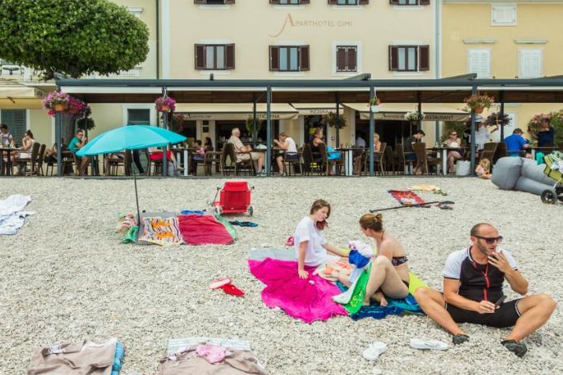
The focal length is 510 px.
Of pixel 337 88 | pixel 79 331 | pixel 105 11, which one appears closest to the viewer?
pixel 79 331

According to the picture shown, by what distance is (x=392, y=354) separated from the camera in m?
3.87

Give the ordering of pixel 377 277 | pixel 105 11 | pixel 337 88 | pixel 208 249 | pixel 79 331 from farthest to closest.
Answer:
pixel 105 11
pixel 337 88
pixel 208 249
pixel 377 277
pixel 79 331

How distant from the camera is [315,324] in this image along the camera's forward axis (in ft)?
14.4

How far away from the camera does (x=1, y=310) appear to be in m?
4.30

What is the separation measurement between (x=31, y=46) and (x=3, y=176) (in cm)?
618

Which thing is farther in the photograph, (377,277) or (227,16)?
(227,16)

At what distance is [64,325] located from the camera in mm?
4048

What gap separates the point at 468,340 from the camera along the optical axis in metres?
4.06

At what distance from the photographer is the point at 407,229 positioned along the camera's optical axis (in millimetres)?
8129

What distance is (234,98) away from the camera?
15.6 metres

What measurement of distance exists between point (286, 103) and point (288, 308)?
42.2ft

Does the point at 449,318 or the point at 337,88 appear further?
the point at 337,88

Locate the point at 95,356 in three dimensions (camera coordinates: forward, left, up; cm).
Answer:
(343, 129, -117)

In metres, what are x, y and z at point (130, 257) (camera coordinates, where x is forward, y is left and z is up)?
(6.16, 1.87, -0.86)

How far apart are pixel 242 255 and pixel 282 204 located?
339 cm

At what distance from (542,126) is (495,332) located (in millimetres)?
11534

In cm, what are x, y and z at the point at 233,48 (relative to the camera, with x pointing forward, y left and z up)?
(2108, 201, 578)

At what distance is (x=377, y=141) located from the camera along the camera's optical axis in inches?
624

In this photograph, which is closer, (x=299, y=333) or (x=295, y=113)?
(x=299, y=333)

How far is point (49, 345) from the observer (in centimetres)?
365

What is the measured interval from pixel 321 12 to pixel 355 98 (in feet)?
24.3

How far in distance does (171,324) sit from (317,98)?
12.7 meters
